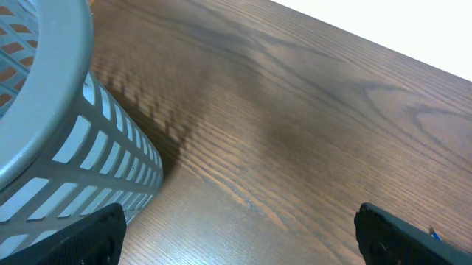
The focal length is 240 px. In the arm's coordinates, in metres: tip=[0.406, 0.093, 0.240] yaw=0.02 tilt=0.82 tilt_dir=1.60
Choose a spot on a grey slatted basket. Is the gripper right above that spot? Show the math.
Grey slatted basket: pixel (81, 164)
Spot straight below the gripper: (237, 221)
Error right in the picture ~ -0.097 m
Error up in the picture ~ 0.031 m
Picture right, in the arm's axes = (cos(yaw), sin(yaw)) = (cos(0.02), sin(0.02)) = (1.000, 0.020)
Picture up, in the arm's axes = (-sin(yaw), cos(yaw)) = (-0.020, 1.000)
Move = error right * picture right + error up * picture up = -0.097 * (1.000, 0.020) + 0.031 * (-0.020, 1.000) = (-0.098, 0.029) m
Target = tip + move = (0.406, 0.093) + (-0.098, 0.029) = (0.308, 0.122) m
Distance to move = sqrt((-0.098)**2 + 0.029**2) = 0.102 m
Lined up (within 0.02 m)? 0.102 >= 0.02, so no
